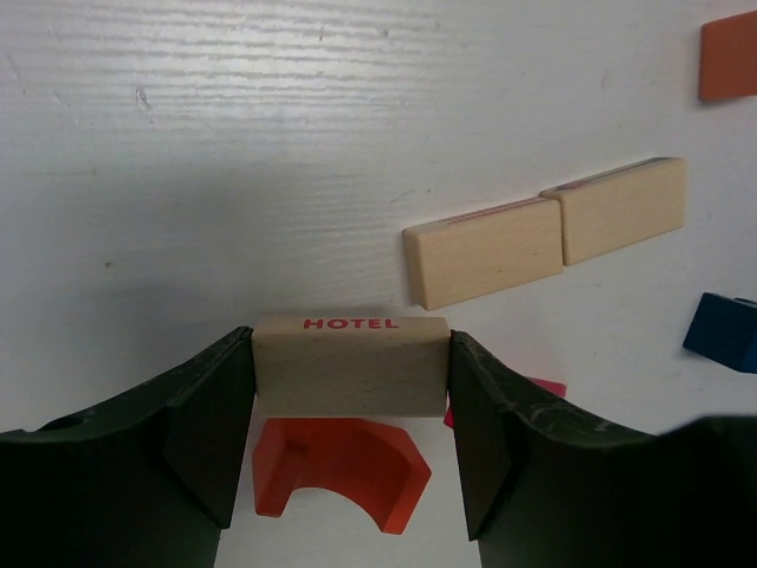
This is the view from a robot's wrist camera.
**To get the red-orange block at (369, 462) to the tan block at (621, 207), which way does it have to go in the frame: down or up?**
Up

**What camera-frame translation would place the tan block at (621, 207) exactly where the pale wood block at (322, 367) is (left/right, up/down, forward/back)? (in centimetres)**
11.4 cm left, 5.6 cm down, 4.2 cm back

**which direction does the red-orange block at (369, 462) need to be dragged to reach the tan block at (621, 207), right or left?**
Right

